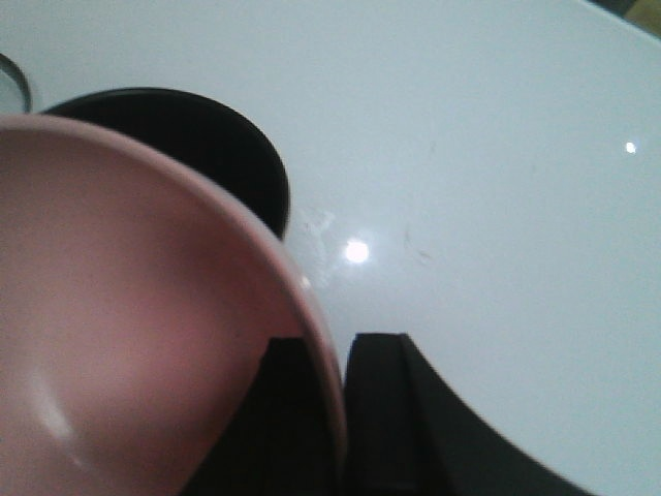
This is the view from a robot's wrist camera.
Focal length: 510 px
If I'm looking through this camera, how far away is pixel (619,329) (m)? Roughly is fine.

About 0.36 m from the camera.

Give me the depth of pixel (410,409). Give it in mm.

Its depth is about 95 mm.

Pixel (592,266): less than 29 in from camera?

yes

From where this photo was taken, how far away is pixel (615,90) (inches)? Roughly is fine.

Roughly 19 in.

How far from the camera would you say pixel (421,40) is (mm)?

Looks like 499 mm.

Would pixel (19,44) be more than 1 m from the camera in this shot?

no

